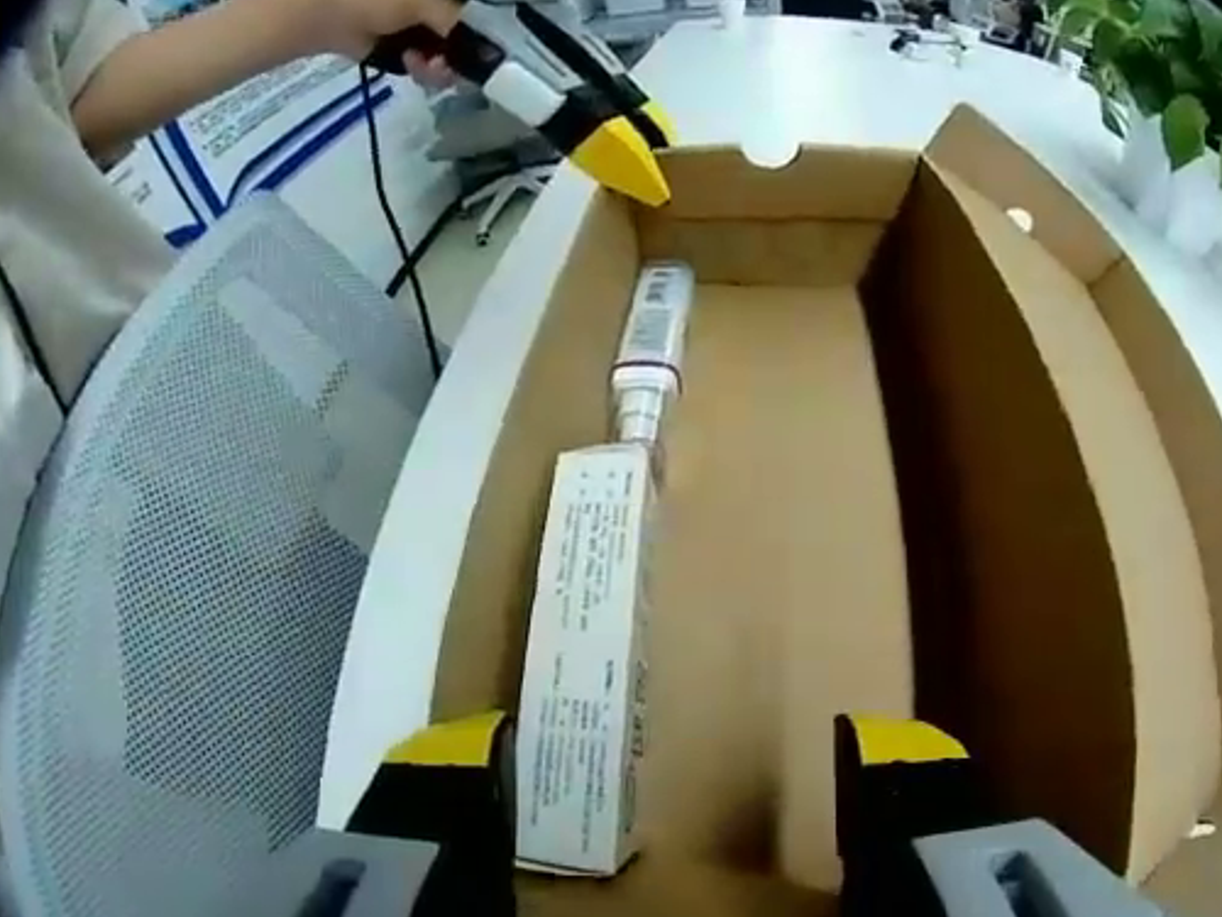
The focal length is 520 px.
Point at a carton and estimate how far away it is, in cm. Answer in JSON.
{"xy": [956, 504], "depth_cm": 17.3}
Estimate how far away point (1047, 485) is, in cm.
11.8
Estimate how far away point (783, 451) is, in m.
0.217
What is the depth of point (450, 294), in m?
1.643
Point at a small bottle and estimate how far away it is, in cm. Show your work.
Pixel: (648, 370)
Edges: (619, 348), (680, 356)
Size in the image = √((680 − 619)² + (356 − 348)²) = 62 px
Physical size ≈ 2.7 cm
Distance from the camera = focal length × physical size / size in the image = 520 × 2.7 / 62 = 22.6 cm
